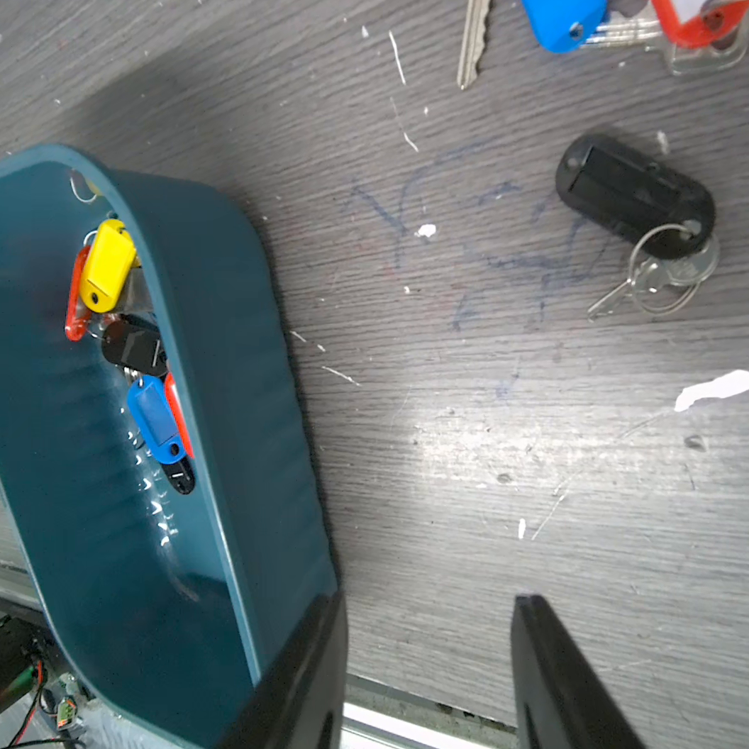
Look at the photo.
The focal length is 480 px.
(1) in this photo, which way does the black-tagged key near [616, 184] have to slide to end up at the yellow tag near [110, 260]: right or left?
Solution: left
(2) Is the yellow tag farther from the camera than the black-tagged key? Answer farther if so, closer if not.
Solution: farther
